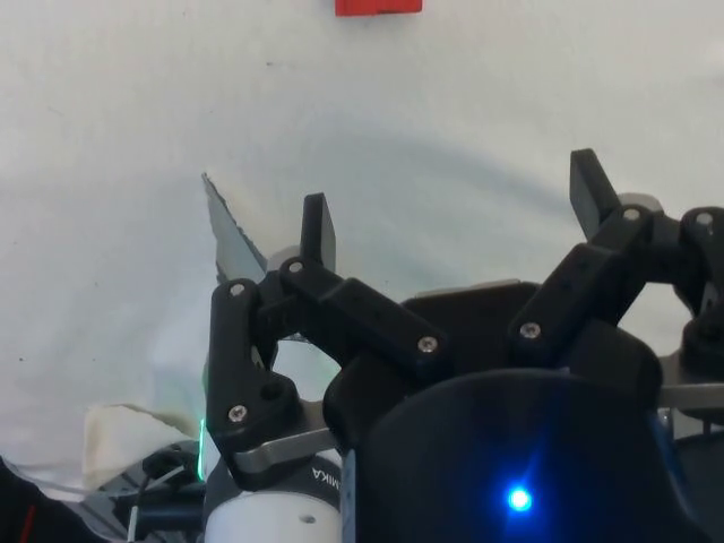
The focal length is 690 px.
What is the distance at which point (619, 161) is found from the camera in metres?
0.52

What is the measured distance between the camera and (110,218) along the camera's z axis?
21.21 inches

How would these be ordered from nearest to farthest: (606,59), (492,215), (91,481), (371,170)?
(606,59) → (371,170) → (492,215) → (91,481)

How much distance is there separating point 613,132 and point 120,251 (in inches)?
15.48

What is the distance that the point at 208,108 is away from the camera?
47.7 cm

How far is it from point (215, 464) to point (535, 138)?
1.203ft

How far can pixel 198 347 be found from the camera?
636mm

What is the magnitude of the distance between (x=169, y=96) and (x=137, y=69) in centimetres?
2.6

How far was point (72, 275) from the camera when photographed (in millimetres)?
578

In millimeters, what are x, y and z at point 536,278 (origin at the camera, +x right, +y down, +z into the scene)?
(151, -4, 601)

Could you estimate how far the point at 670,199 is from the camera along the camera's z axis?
0.55 meters

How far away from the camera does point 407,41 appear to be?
45.1 centimetres

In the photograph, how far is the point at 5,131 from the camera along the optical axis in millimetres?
484

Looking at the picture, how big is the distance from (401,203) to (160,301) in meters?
0.23

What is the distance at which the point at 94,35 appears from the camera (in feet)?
1.44

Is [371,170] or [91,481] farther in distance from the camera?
[91,481]

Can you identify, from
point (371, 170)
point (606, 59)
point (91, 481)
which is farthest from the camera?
point (91, 481)

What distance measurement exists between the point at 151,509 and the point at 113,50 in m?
0.55

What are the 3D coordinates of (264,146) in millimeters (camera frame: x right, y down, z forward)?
(-73, -100, 500)

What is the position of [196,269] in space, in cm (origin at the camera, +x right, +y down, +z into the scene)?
(-14.1, -1.2, 57.8)

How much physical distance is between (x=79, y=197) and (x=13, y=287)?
12.2cm

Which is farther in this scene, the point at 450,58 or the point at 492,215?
the point at 492,215

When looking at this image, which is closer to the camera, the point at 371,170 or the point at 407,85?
the point at 407,85
